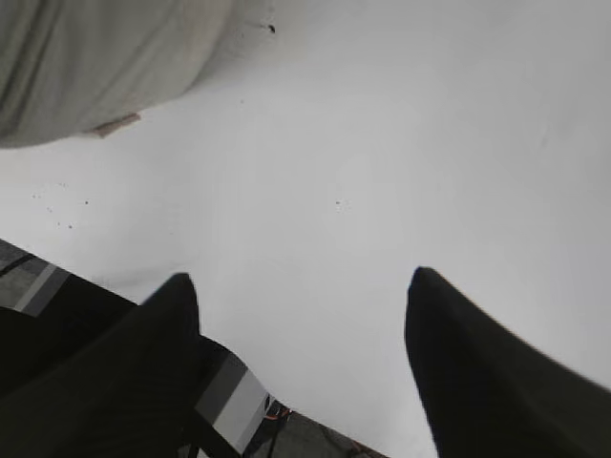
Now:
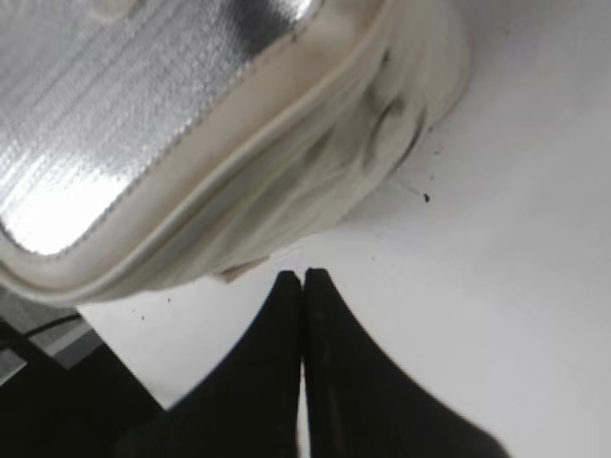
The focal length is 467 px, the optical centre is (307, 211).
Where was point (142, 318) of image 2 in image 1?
[90, 232]
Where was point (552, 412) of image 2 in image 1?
[430, 189]
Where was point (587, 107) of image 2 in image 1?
out of view
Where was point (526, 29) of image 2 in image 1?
out of view
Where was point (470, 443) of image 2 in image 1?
on the gripper
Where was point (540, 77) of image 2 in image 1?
out of view
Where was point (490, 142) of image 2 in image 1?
out of view
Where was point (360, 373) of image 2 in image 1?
on the gripper
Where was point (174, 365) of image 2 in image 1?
[133, 262]
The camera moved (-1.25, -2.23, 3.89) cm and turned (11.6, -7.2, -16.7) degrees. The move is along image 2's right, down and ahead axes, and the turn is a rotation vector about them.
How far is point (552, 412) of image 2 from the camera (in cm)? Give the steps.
Match in image 1: (430, 189)
Lens distortion: small
Without the rotation = (430, 189) rotated by (-11.6, 7.2, 16.7) degrees = (485, 332)
Parallax in y = 332 − 412 = -80 px
Pixels from centre = 332 − 211 = 121 px
Depth = (focal length × move down − pixels from centre × move ahead) ÷ parallax = (467 × (-2.23) − 121 × 3.89) ÷ (-80) = (-1041.41 − 470.69) ÷ (-80) = -1512.1 ÷ (-80) = 18.9 cm
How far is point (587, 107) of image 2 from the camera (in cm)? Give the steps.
Match in image 1: out of view, so can't triangulate
Depth ≈ 17.8 cm
